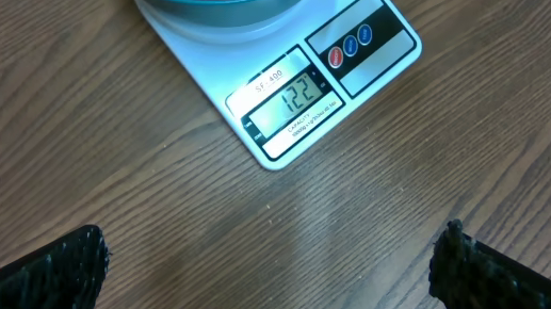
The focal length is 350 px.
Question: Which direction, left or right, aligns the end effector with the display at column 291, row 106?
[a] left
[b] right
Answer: b

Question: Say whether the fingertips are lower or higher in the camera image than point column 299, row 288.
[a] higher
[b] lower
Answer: a

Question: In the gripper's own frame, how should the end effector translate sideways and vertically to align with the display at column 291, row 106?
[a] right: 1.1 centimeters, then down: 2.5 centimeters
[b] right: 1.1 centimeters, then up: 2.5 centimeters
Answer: a

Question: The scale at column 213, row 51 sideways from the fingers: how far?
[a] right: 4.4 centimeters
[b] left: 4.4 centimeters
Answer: b

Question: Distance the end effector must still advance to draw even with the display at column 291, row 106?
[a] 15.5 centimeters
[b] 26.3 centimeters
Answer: a

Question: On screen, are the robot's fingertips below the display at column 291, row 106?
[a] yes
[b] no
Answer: a

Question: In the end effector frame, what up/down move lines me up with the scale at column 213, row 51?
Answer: up: 1.0 centimeters

